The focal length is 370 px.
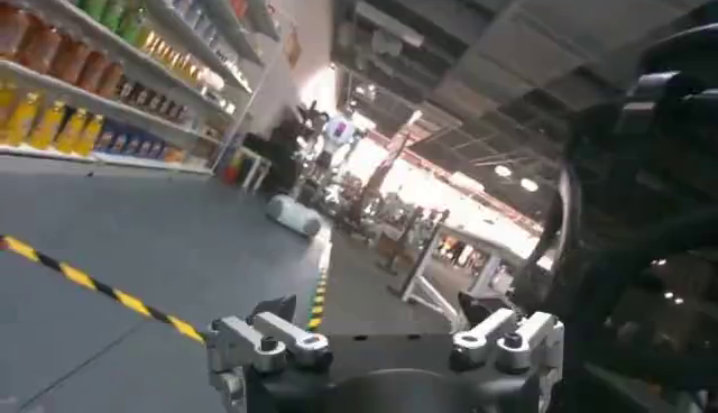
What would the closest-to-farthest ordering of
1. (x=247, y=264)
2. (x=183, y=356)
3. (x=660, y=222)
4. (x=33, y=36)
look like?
(x=660, y=222) → (x=183, y=356) → (x=33, y=36) → (x=247, y=264)

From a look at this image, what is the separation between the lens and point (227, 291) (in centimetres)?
158.7

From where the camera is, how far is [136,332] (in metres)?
1.010

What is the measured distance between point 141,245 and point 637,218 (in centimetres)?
172.7

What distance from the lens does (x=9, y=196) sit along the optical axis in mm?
1406

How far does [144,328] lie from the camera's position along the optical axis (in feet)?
3.427

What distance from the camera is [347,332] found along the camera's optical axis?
182.5 cm

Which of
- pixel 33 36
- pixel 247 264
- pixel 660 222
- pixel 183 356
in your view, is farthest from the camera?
pixel 247 264

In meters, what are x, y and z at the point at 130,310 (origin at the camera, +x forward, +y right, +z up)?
(1.094, -0.692, -0.286)

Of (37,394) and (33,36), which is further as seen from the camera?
(33,36)

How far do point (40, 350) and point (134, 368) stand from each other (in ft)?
0.607

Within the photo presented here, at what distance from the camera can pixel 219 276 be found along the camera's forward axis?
1.712m

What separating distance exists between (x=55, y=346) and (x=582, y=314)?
3.583ft

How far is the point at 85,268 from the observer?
1184 millimetres

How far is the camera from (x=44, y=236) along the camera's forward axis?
124.7 cm

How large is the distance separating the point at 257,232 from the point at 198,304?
1694mm

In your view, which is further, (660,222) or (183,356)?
(183,356)

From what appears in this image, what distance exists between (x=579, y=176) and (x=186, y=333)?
1137 millimetres

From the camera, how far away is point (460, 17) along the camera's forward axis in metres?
4.054

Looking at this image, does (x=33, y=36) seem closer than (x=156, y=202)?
Yes

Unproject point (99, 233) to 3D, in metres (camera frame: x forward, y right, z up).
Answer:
(1.483, -1.066, -0.081)

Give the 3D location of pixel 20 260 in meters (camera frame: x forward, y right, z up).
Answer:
(1.049, -0.979, -0.134)

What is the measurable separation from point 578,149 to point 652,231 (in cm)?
23.6
